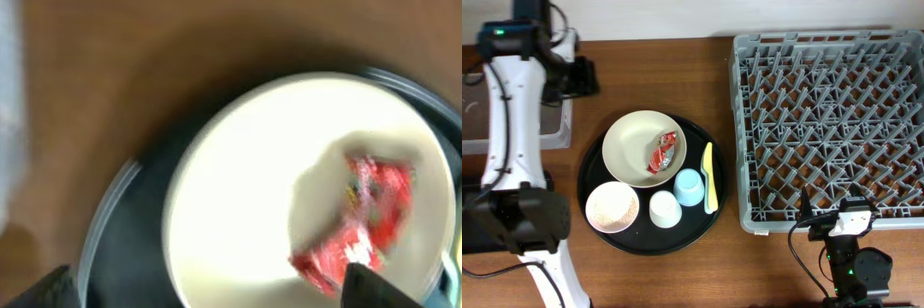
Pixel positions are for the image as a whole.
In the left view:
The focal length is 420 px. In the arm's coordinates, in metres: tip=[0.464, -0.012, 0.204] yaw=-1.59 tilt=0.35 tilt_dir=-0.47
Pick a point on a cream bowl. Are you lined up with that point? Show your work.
Cream bowl: at (251, 215)
Spot straight below the gripper: (167, 146)
Error right in the image ≈ 0.065 m
Error up in the image ≈ -0.056 m
Image right, in the arm's axes = (cos(yaw), sin(yaw)) = (cos(-1.59), sin(-1.59)) = (-0.019, -1.000)
Image up, in the arm's axes = (-sin(yaw), cos(yaw)) = (1.000, -0.019)
Move = error right × image right + error up × image up = 0.065 × (-0.019, -1.000) + (-0.056) × (1.000, -0.019) = (-0.057, -0.064) m
New position = tip + move = (0.464, -0.012) + (-0.057, -0.064) = (0.407, -0.076) m
Distance to move = √((-0.057)² + (-0.064)²) = 0.086 m
Lined up (within 0.02 m)? 0.086 ≥ 0.02, so no
